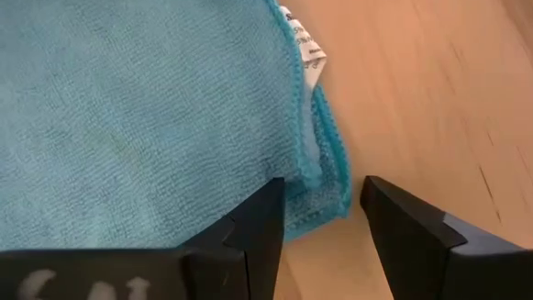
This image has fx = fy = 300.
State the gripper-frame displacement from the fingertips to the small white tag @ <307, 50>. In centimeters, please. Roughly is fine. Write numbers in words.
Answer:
one centimetre to the left, then five centimetres up, then two centimetres forward
